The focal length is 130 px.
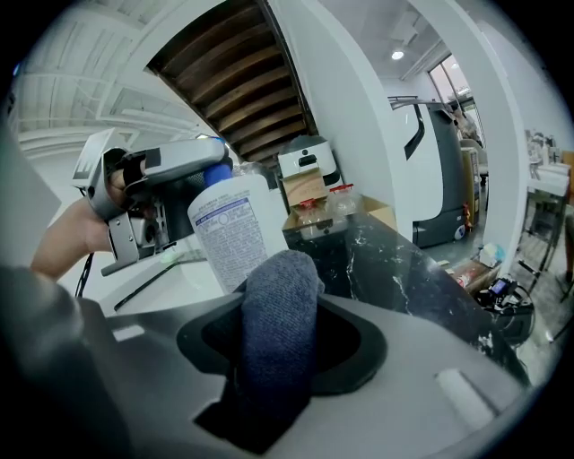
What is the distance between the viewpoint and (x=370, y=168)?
642 millimetres

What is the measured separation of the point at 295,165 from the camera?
115.7 cm

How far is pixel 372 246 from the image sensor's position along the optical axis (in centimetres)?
19.8

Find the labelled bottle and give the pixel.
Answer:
[234, 229]

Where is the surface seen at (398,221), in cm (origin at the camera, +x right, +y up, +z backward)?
(53.5, 2.1, -52.6)

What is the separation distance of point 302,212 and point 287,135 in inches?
63.47

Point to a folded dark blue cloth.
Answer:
(279, 305)

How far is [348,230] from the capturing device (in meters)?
0.282

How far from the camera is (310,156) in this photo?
1.095m

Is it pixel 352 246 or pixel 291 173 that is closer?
pixel 352 246

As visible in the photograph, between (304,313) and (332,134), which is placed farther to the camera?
(332,134)

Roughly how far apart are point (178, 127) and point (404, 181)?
2.991 meters

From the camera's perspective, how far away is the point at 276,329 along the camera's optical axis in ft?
0.206

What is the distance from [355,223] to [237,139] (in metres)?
2.184

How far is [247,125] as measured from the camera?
168.7 centimetres

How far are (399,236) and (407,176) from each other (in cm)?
48.6

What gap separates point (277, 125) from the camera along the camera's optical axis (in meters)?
1.766

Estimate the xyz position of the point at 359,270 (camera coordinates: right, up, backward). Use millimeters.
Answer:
(100, -59, -164)

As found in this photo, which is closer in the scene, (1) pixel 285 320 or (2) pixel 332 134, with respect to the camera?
(1) pixel 285 320
